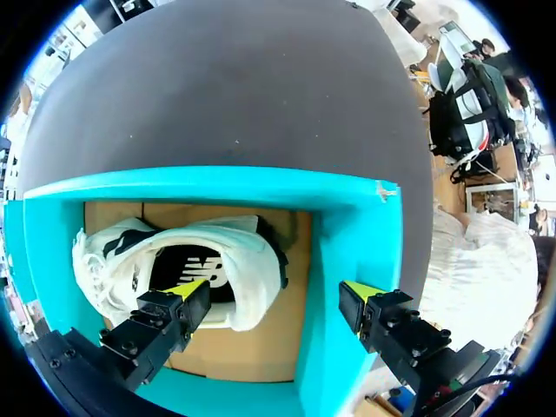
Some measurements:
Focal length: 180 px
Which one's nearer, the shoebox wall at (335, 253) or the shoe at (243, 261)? The shoe
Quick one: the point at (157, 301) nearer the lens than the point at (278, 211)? Yes
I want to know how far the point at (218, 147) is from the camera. Roughly 203 mm
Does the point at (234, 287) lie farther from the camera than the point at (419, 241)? No
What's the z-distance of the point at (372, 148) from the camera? Roughly 221 mm
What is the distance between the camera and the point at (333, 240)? Roughly 147 mm
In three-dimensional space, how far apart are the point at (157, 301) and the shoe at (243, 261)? Roughly 55 mm
